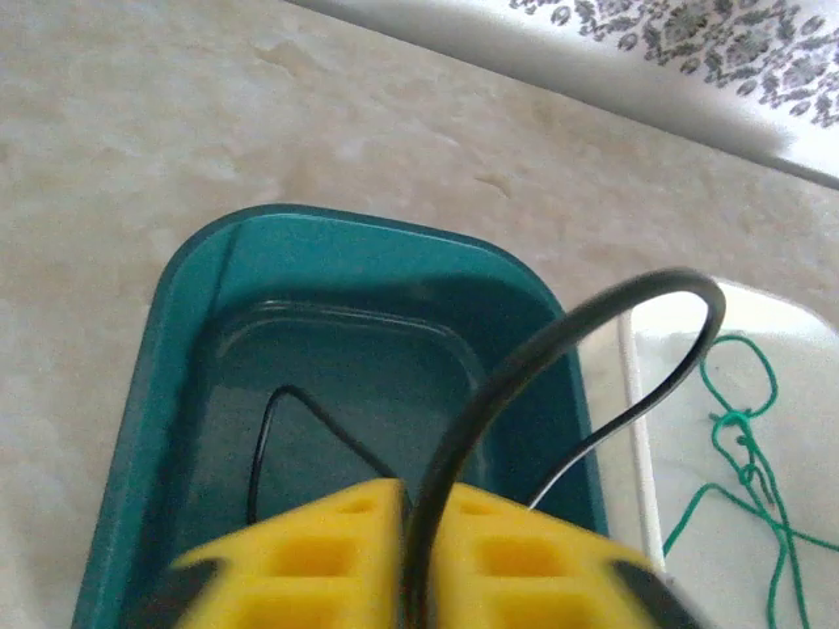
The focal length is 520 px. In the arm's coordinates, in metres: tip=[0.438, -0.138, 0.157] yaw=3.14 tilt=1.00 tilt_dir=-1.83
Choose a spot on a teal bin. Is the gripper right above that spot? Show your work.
Teal bin: at (172, 302)
Spot straight below the gripper: (290, 557)
Offset right in the image ≈ -0.058 m
Offset up in the image ≈ 0.073 m
Image right, in the arm's axes = (cos(yaw), sin(yaw)) = (cos(3.14), sin(3.14)) = (-1.000, 0.002)
Image up, in the arm's axes = (-sin(yaw), cos(yaw)) = (-0.002, -1.000)
Move = offset right * image right + offset up * image up = -0.058 * (-1.000, 0.002) + 0.073 * (-0.002, -1.000) = (0.058, -0.073) m
New position = tip + move = (0.438, -0.138) + (0.058, -0.073) = (0.496, -0.211) m
Length of the move = sqrt(0.058^2 + (-0.073)^2) = 0.093 m
Lined up (within 0.02 m)? 0.093 >= 0.02, so no
